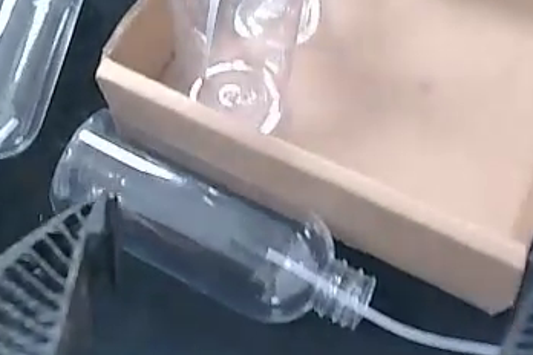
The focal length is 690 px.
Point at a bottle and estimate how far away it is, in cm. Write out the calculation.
Location: (195, 233)
Edge pixels: (62, 154), (346, 304)
Span in the image = sqrt((346 - 62)^2 + (304 - 154)^2) = 321 px
Real span ≈ 11.4 cm
Distance = focal length * real span / span in the image = 690 * 11.4 / 321 = 24.5 cm
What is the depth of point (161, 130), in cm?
24.8
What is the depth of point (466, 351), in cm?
23.8
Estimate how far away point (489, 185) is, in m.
0.262
